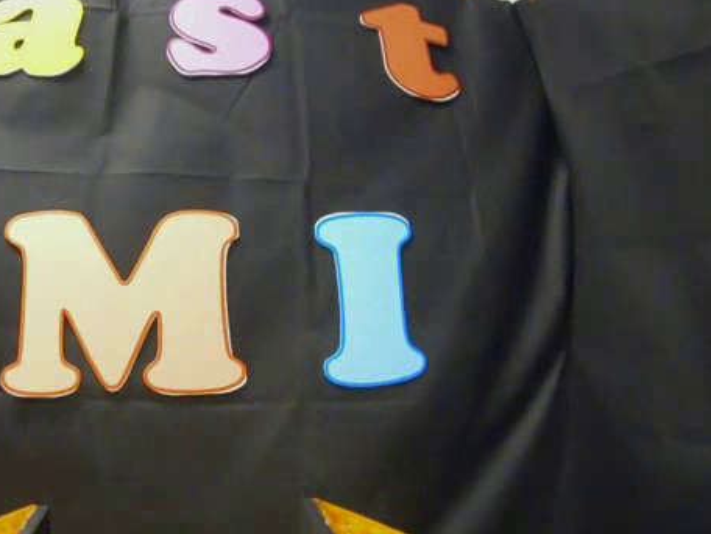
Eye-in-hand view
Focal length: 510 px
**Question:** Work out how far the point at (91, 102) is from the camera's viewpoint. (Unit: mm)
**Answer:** 717 mm.

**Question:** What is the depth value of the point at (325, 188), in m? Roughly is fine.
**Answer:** 0.85 m.

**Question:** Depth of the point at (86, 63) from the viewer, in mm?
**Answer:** 729 mm.

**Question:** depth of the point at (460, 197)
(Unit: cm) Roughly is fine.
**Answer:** 95 cm.

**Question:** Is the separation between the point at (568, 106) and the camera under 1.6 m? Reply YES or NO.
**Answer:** YES.

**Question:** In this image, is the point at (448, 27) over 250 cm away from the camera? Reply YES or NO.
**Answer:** NO.

